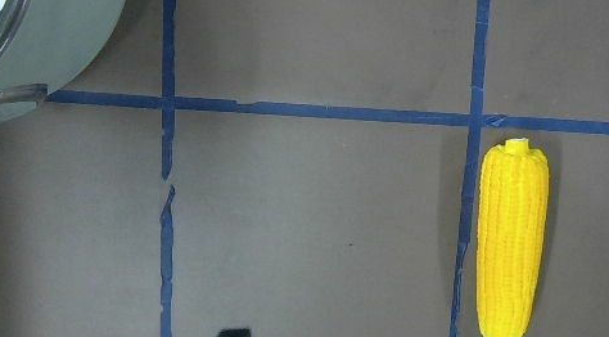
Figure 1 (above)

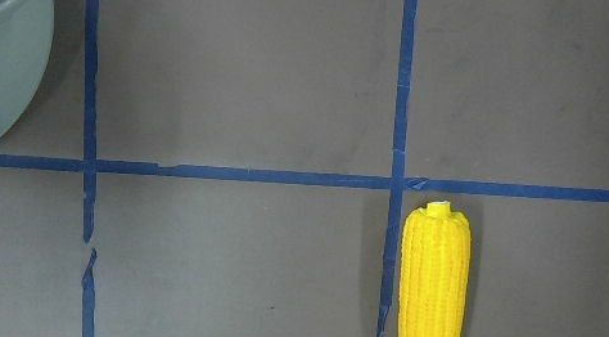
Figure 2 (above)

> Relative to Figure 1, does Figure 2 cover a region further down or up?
up
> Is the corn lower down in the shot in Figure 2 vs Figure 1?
yes
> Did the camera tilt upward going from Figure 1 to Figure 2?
yes
